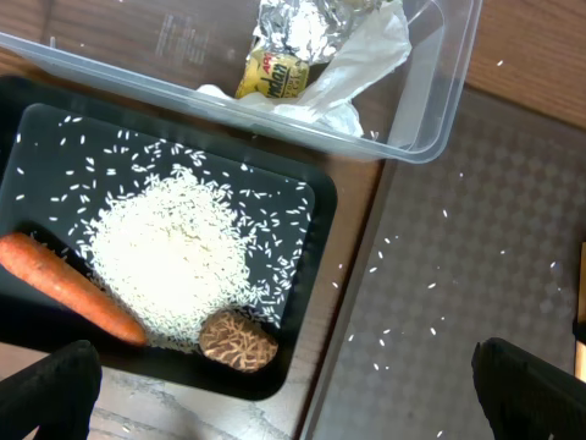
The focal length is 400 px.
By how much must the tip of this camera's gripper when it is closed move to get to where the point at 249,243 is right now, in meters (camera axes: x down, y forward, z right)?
(-0.013, 0.243, -0.035)

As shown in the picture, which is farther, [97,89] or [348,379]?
[348,379]

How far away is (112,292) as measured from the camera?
32.5 centimetres

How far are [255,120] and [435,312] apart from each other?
0.232m

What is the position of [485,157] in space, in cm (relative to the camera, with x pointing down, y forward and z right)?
(-5.7, 36.2, 17.5)

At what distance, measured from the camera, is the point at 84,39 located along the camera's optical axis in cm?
32.0

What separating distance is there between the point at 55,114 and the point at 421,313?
0.356m

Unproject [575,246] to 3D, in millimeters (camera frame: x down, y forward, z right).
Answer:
(25, 374, 267)

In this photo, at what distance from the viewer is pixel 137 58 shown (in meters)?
0.325

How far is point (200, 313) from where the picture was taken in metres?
0.335

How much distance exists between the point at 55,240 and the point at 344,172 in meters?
0.248

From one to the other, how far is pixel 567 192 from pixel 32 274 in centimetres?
46.6

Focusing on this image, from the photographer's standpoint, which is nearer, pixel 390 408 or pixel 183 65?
pixel 183 65

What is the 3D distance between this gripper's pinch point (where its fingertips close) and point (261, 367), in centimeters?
25.1

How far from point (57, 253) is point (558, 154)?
1.483 feet

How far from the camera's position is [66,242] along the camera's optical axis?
321 millimetres

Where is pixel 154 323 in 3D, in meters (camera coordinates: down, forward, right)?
(0.087, 0.330, -0.116)

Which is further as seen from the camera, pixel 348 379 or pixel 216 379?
pixel 348 379

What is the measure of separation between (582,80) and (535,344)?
25.4cm

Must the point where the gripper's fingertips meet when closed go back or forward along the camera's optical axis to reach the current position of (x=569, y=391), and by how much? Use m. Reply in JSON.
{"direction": "back", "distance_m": 0.028}

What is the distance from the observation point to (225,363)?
321 millimetres

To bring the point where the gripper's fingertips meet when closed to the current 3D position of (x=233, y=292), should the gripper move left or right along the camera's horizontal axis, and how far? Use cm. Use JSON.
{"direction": "left", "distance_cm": 4.8}

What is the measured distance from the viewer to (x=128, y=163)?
326 mm

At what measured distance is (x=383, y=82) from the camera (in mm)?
348

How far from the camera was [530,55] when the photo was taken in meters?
0.369
